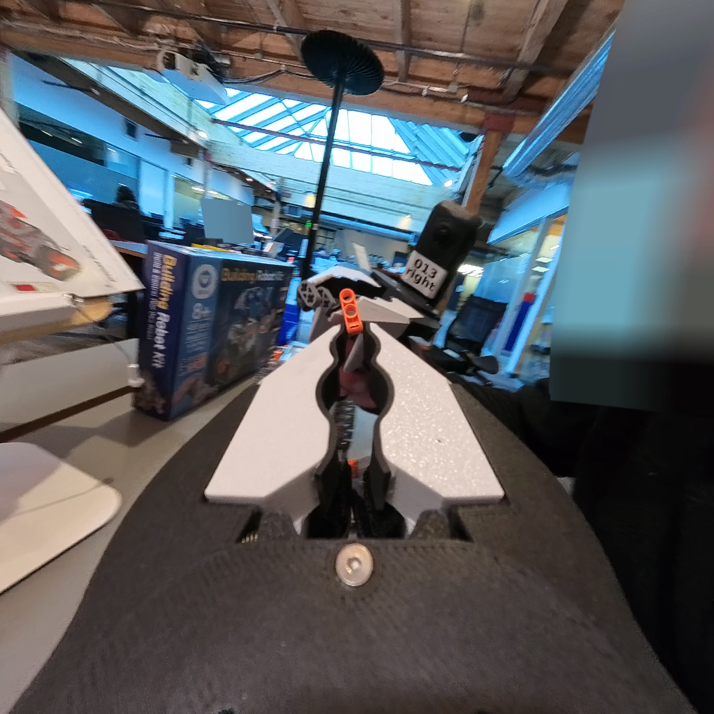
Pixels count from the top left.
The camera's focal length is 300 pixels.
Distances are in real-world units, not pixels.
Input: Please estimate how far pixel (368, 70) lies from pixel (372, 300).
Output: 179.5cm or so.
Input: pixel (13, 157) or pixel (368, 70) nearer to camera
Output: Pixel (13, 157) is closer to the camera.
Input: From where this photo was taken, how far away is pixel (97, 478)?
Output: Depth: 29.7cm.
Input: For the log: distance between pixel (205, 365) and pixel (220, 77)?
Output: Looks like 509.9cm.
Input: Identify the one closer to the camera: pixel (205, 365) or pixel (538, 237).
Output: That's pixel (205, 365).
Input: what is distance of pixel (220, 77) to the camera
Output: 378.5cm.
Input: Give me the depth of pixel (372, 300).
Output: Around 18.1cm.
